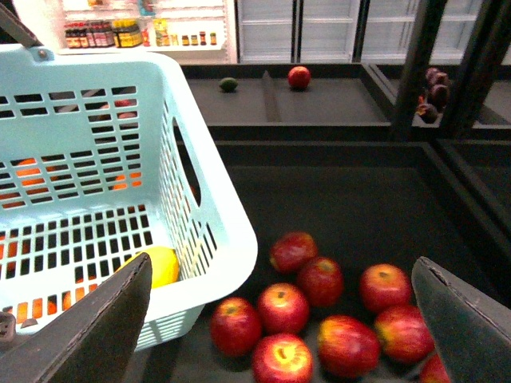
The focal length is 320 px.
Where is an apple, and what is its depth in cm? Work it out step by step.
Position in the image: (283, 357)
Edge pixels: (252, 358), (312, 358)
Apparent size = 312 - 252 = 60 px
True size ≈ 7.3 cm
Depth = focal length · true size / apparent size = 320 · 7.3 / 60 = 38.9 cm
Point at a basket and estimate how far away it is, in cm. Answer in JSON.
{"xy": [97, 191], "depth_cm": 41.2}
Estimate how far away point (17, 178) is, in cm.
36.0
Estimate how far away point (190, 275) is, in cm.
39.4
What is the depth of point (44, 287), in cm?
34.9
